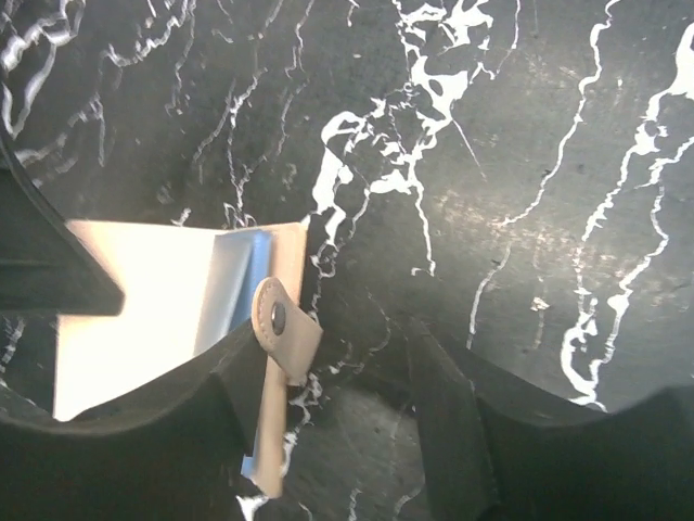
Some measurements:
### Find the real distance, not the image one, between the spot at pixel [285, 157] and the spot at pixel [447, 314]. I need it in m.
0.11 m

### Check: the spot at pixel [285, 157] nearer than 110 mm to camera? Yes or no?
no

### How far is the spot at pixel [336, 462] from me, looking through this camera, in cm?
22 cm

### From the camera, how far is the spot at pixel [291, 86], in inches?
9 in

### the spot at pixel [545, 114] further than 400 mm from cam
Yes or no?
no

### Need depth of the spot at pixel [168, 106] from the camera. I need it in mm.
257 mm

